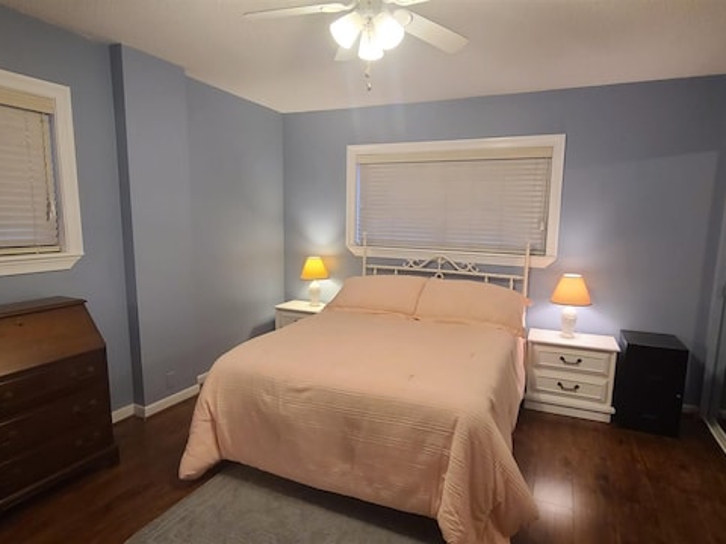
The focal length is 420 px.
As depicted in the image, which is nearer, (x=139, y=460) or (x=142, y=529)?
(x=142, y=529)

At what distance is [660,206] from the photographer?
2969 millimetres

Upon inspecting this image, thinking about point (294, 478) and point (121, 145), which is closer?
point (294, 478)

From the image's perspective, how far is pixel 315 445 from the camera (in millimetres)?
1920

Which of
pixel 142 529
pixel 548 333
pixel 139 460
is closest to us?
pixel 142 529

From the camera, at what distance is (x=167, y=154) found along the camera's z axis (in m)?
2.92

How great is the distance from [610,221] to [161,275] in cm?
329

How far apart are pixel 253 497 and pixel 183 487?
1.32ft

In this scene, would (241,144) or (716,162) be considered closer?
(716,162)

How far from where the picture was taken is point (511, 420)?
2.26 m

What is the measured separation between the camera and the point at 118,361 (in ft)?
9.28

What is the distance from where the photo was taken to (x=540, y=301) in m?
3.35

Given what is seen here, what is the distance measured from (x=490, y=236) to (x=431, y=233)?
1.67 feet

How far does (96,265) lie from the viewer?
2.66 meters

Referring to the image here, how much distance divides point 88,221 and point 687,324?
4.11 metres

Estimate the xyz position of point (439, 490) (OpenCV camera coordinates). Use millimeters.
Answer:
(316, 896, 1707)

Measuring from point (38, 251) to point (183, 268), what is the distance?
0.88m

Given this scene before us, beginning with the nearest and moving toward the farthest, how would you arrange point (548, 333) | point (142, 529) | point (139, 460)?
point (142, 529) → point (139, 460) → point (548, 333)

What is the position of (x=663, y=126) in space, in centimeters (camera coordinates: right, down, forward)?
(213, -103, 291)

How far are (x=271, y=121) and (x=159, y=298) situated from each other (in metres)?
1.99

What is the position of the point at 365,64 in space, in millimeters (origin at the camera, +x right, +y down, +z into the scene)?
(19, -1382, 2778)

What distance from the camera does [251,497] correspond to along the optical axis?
207 cm

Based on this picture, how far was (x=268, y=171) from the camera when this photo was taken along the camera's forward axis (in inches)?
157
